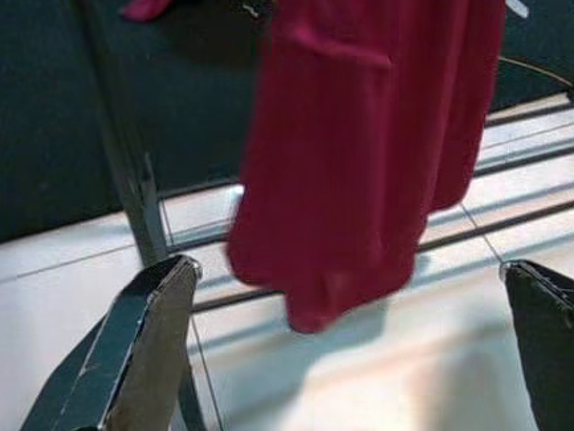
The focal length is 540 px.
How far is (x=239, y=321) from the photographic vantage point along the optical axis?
874mm

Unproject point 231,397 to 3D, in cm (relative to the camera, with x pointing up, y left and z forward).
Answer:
(-26.8, 8.2, 80.4)

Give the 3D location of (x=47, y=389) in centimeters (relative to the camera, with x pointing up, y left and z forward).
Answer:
(-2.3, 3.2, 7.4)

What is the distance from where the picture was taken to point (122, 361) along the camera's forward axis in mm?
75

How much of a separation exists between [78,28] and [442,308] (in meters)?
0.689

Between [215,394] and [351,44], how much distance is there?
2.081 feet

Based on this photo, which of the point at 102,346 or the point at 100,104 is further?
the point at 100,104

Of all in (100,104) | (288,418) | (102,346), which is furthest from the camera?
(288,418)

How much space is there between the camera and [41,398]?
0.072m

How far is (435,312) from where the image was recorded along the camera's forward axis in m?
0.858

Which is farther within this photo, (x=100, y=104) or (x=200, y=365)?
(x=200, y=365)

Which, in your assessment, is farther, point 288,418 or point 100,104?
point 288,418

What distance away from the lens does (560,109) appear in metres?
1.131

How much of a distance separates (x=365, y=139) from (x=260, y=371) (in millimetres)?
561

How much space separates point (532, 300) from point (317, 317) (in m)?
0.445

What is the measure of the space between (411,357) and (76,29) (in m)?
0.659

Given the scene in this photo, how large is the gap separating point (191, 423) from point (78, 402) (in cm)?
74.4

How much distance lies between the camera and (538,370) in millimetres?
95

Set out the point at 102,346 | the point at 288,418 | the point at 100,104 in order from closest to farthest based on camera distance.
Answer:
the point at 102,346 → the point at 100,104 → the point at 288,418

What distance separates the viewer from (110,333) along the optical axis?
3.18 inches

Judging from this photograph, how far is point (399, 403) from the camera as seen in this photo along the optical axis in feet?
2.566

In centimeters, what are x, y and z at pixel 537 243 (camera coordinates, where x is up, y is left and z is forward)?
(-4.9, -44.2, 92.0)

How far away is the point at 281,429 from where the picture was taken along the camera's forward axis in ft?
2.539
